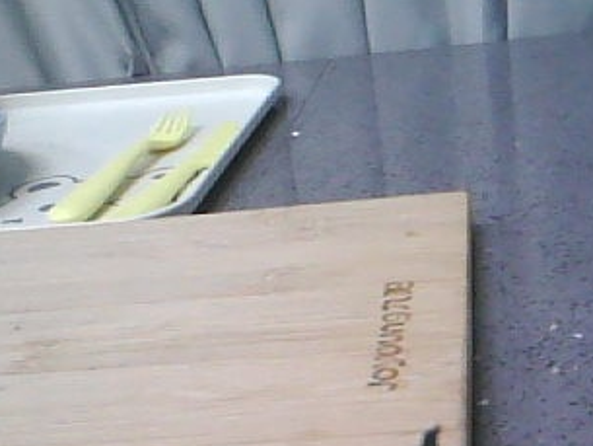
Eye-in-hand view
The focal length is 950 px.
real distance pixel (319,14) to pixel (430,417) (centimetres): 55.3
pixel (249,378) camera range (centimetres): 28.8
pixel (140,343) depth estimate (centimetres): 32.2
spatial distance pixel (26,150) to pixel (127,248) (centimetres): 24.3
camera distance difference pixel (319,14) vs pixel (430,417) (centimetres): 51.0
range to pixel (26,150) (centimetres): 61.9
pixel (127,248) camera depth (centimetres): 40.3
